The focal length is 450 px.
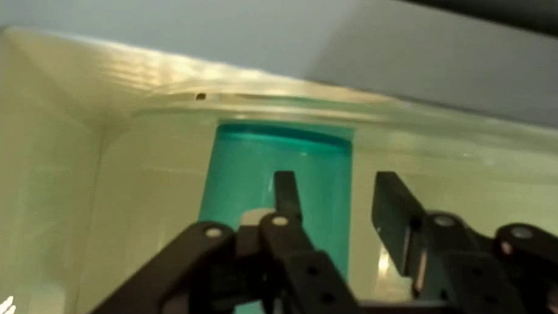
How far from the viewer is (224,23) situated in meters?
0.126

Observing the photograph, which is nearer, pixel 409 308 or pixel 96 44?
pixel 409 308

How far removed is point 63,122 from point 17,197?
0.062 m

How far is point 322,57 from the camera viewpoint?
5.28 inches

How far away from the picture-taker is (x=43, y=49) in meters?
0.126

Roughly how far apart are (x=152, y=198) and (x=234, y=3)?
0.873 feet

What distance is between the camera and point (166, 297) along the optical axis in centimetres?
9.4

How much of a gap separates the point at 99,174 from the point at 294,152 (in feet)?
0.781

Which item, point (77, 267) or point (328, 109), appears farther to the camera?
point (77, 267)

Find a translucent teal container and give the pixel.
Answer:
(322, 188)

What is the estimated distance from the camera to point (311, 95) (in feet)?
0.461

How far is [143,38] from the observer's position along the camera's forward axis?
0.121 m

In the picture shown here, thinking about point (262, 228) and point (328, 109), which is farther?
point (328, 109)

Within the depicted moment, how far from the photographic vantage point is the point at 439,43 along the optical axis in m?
0.145

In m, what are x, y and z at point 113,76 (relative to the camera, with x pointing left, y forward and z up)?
(0.058, 0.153, 0.028)

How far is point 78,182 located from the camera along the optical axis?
27.1 cm

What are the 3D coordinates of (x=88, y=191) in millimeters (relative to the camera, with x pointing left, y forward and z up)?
(138, 316, -25)

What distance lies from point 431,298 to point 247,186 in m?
0.075
